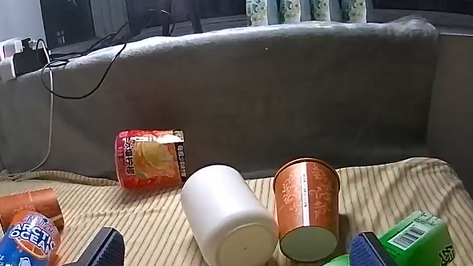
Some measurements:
If you cut the photo vertically between the copper patterned cup near (306, 186) and the orange cup near (43, 202), would the orange cup near (43, 202) be on the right-hand piece?
A) no B) yes
Answer: A
The orange cup near (43, 202) sits toward which compass direction, east or west, if this photo was taken with the camera level and looking south?
A) west B) east
Answer: B
